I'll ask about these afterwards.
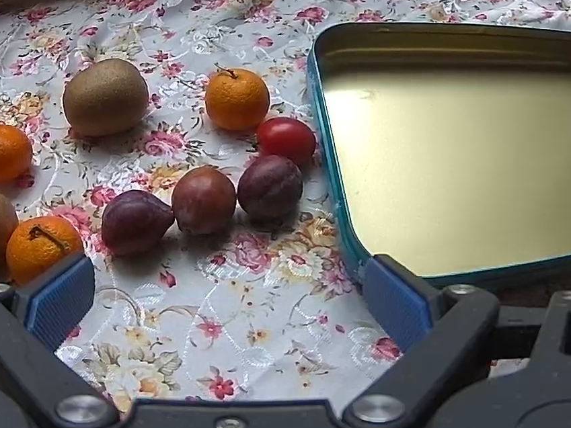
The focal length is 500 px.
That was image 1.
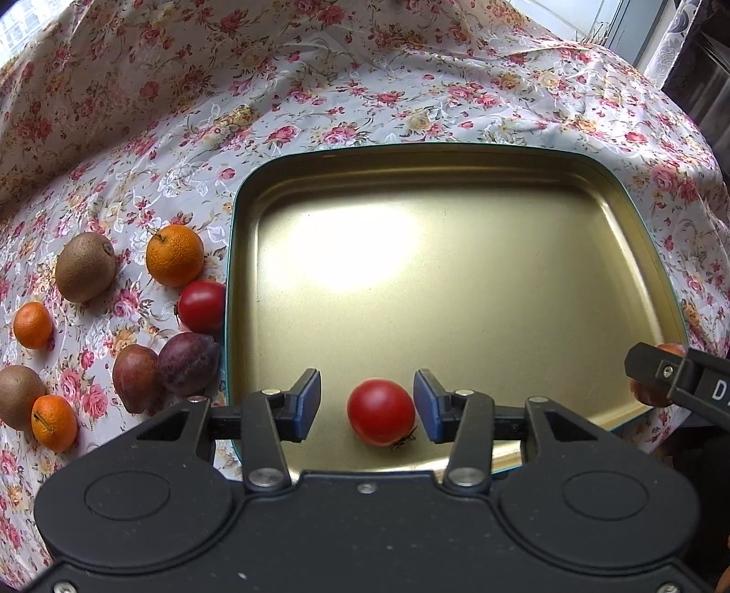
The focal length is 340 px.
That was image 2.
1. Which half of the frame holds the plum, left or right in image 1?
left
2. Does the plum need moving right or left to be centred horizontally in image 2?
right
